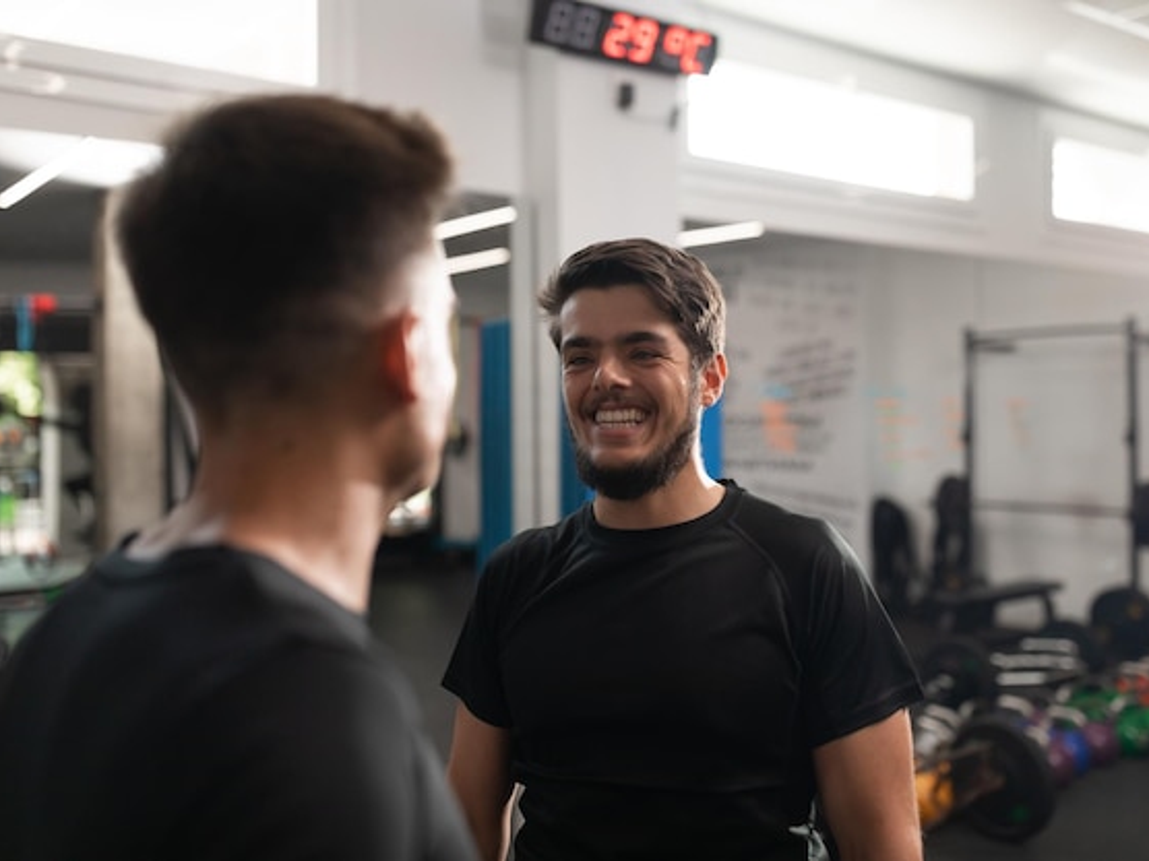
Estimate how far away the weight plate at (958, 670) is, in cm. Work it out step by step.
Endpoints: (921, 672), (996, 672)
True size ≈ 24.9 cm
Size in the image = 996 - 921 = 75 px
Focal length ≈ 1070 px
Depth = focal length · true size / size in the image = 1070 · 24.9 / 75 = 355.2 cm
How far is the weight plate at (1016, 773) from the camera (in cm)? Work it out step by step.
Endpoints: (1004, 717), (1004, 841)
True size ≈ 31.5 cm
Size in the image = 841 - 717 = 124 px
Depth = focal length · true size / size in the image = 1070 · 31.5 / 124 = 271.8 cm
